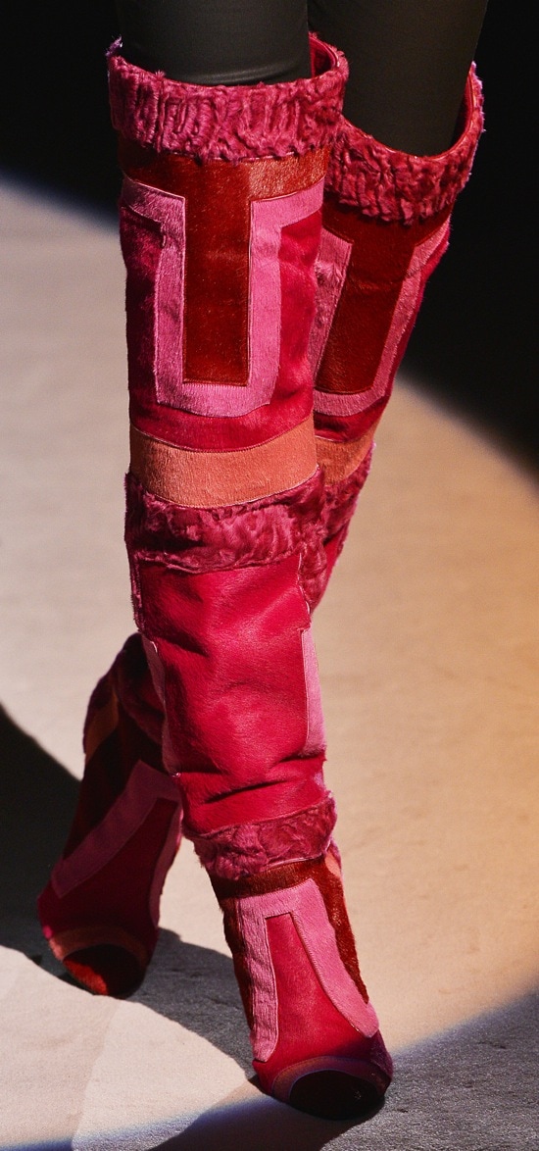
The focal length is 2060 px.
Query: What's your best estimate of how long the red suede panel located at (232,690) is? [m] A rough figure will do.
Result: Somewhere around 0.18 m.
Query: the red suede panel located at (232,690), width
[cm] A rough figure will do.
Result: Roughly 10 cm.
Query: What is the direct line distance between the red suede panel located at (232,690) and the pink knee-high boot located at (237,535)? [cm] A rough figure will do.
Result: Straight line: 11 cm.
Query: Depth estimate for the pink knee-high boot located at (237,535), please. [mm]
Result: Looks like 1449 mm.
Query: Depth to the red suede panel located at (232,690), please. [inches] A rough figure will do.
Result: Approximately 58 in.
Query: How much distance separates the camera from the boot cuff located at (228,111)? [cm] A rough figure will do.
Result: The boot cuff located at (228,111) sits about 136 cm away.
